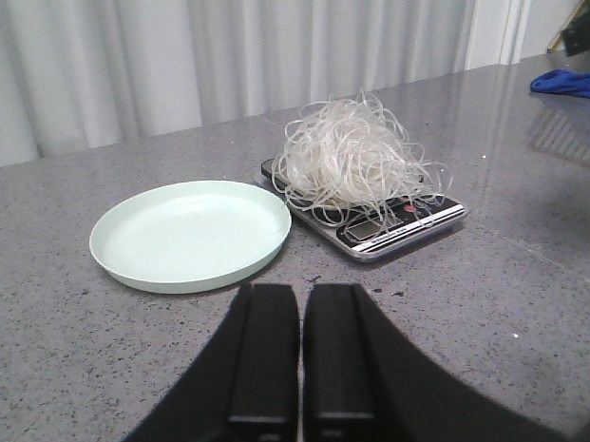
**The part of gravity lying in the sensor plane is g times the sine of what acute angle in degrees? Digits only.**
60

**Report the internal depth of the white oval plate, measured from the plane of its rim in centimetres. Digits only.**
1.9

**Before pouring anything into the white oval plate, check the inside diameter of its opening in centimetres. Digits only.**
17.7

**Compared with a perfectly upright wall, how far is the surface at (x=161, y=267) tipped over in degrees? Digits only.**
88

